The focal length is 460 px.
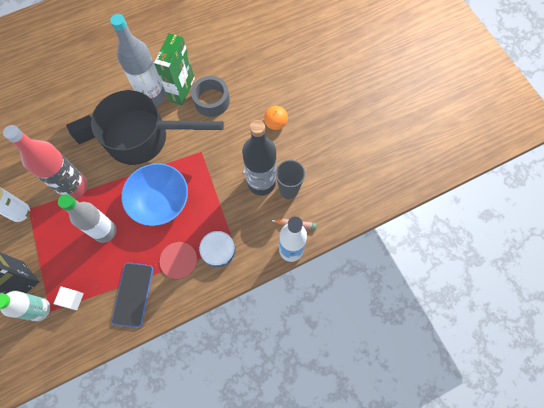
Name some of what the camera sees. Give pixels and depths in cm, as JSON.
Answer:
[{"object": "bottle", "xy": [88, 218], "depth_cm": 101.4}, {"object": "box", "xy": [81, 129], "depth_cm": 119.1}, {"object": "block", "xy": [68, 298], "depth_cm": 106.8}]

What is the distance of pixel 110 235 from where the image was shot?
3.732ft

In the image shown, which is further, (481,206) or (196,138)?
(481,206)

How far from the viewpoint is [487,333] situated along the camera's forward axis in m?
1.943

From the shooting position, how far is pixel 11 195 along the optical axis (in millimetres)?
1099

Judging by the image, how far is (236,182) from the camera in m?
1.205

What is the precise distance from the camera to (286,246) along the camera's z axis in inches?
39.63

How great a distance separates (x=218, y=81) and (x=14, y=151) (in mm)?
580

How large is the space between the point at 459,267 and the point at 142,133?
4.893 ft

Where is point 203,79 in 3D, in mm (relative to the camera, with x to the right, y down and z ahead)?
(-185, -337, 1251)

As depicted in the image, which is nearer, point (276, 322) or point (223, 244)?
point (223, 244)

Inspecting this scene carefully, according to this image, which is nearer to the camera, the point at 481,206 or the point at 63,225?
the point at 63,225

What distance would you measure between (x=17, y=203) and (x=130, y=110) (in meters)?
0.374

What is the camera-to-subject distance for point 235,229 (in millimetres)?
1164

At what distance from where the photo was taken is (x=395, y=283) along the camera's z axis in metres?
2.013

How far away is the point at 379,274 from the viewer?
2026mm

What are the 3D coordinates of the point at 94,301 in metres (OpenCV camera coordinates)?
(-0.425, 0.234, 1.108)

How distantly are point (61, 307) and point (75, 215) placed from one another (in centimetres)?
26.4
